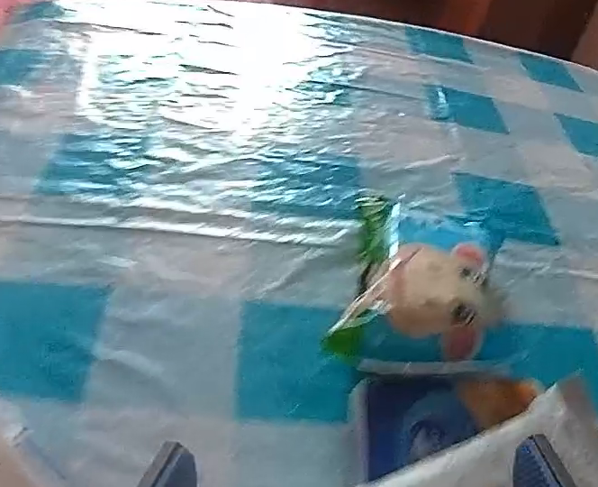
Point (x=252, y=90) — depth, in inches? Answer in a sentence.
Answer: That's 14.1 inches.
Point (x=465, y=366) — depth, in inches? Answer in a sentence.
Answer: That's 7.7 inches.
Point (x=280, y=161) — depth, in inches? Answer in a sentence.
Answer: That's 12.0 inches.
Point (x=591, y=360) — depth, in inches? Answer in a sentence.
Answer: That's 9.2 inches.
Point (x=236, y=228) — depth, in inches? Answer in a sentence.
Answer: That's 10.3 inches.
Point (x=98, y=32) — depth, in inches? Answer in a sentence.
Answer: That's 15.8 inches.
Camera-to-point (x=579, y=367) range, in inches? Tell me briefly.
Answer: Approximately 9.0 inches.
Between point (x=465, y=366) and point (x=98, y=32), how far is it, in inches? Answer in a sentence.
Answer: They're about 14.7 inches apart.
